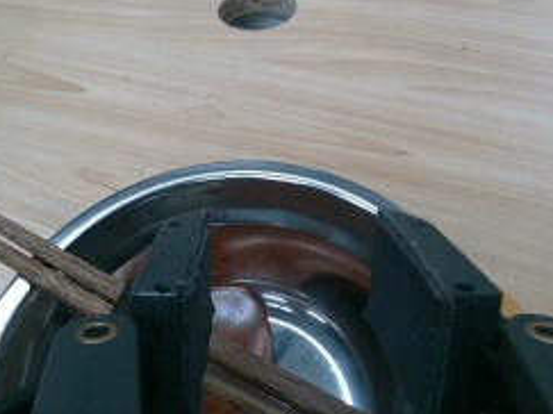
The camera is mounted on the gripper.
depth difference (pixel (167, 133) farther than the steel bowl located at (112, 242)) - 9.2 cm.
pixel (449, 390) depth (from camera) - 7.7 cm.
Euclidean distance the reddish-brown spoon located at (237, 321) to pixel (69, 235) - 5.9 cm.
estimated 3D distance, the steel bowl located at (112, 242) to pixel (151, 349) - 8.9 cm.
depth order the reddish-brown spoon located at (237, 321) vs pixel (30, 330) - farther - The reddish-brown spoon located at (237, 321).
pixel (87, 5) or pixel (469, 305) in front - Pixel (469, 305).
